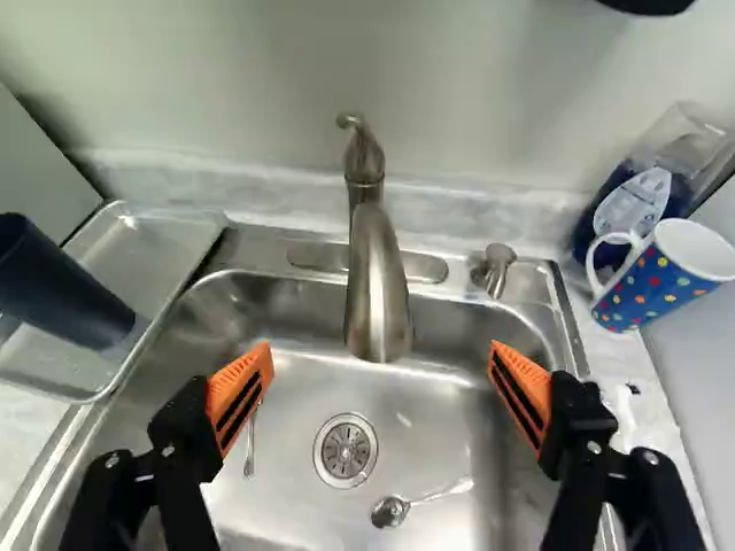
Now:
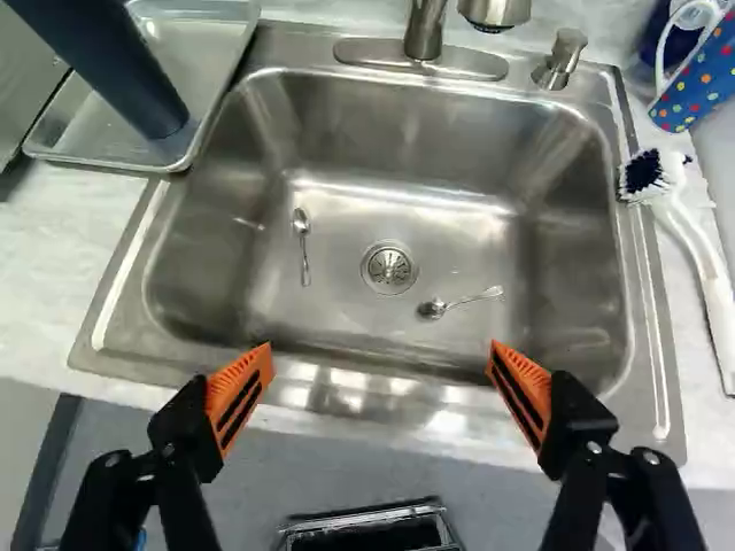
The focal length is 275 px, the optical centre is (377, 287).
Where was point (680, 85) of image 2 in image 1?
[616, 298]
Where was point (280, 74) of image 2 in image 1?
[235, 275]
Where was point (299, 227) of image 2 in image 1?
hidden
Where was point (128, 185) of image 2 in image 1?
[52, 406]
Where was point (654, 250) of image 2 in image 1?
hidden
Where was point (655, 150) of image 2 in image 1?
[597, 383]
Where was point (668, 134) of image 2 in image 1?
[616, 336]
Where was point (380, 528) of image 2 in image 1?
out of view
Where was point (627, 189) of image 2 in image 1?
hidden
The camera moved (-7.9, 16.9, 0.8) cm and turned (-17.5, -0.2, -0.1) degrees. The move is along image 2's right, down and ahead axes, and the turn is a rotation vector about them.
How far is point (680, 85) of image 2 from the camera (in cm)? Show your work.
Same point in image 1: (616, 298)
Lens distortion: too large to triangulate
Depth ≈ 33.2 cm
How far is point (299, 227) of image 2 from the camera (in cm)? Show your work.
Same point in image 1: hidden, so can't triangulate
Depth ≈ 45.1 cm
